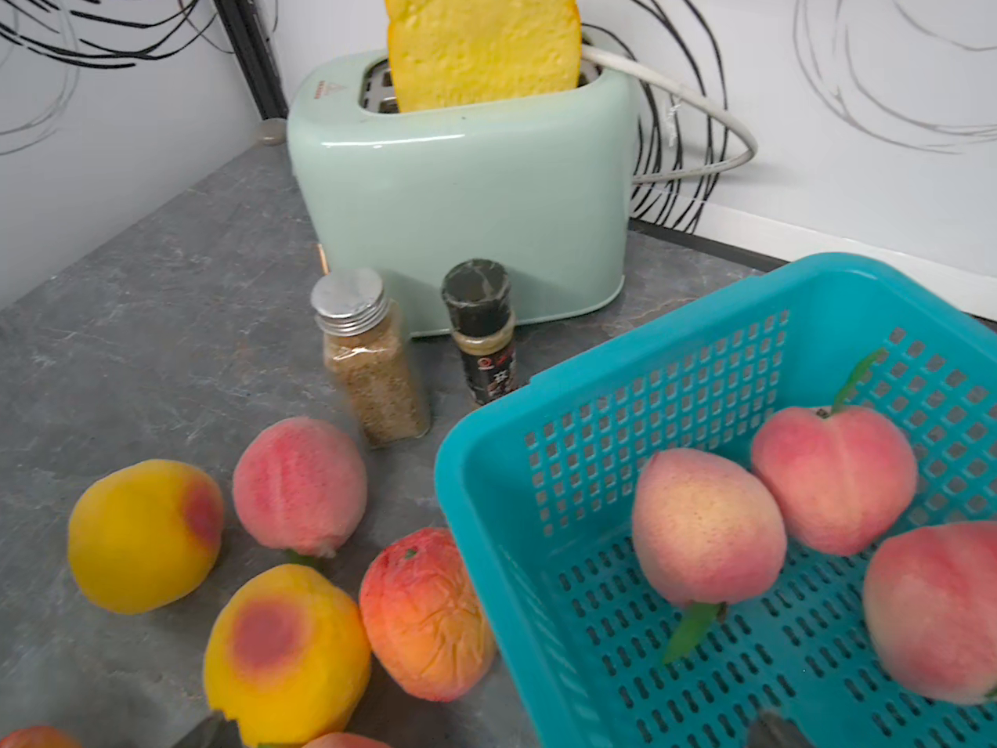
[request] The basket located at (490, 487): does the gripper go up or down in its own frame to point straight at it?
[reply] Down
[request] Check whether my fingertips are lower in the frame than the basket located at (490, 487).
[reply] Yes
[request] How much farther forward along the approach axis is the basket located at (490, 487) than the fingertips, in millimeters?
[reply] About 145 millimeters
